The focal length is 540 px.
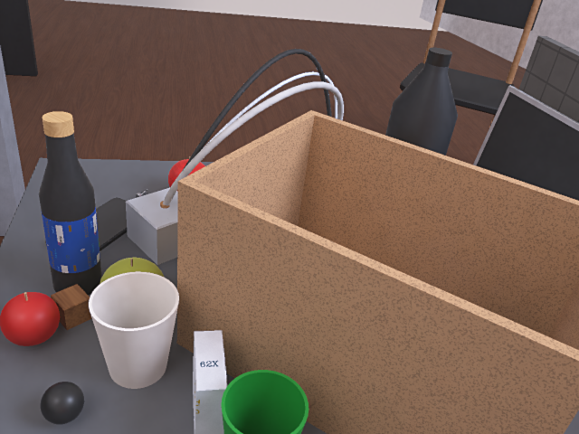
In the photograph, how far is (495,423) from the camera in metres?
0.434

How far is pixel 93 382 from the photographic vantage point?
57.2 centimetres

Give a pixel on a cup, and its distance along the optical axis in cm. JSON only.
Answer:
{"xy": [135, 309], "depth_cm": 59.6}

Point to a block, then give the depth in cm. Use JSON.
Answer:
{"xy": [72, 306], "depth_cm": 61.8}

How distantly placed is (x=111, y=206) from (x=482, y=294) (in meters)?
0.559

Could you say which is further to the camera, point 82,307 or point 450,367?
point 82,307

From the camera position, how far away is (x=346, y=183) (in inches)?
28.08

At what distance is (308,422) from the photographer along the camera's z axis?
56.2cm

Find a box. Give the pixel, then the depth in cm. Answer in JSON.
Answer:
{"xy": [208, 382], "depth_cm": 49.1}

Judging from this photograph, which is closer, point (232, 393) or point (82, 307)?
point (232, 393)

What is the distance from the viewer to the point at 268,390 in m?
0.495

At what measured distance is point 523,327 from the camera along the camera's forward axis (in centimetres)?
39.5

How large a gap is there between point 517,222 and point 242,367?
1.149ft

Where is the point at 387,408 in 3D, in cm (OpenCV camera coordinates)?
(9.0, 17.5, 49.1)

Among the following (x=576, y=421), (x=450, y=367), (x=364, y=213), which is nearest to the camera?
(x=450, y=367)

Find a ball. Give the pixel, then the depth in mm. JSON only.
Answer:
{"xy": [61, 402], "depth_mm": 507}

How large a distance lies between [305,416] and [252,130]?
2.400m

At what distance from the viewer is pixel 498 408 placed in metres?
0.426

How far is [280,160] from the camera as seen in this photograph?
2.168 feet

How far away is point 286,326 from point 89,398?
0.224 m

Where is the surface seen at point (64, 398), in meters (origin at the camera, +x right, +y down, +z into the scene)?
(-0.214, 0.172, 0.510)
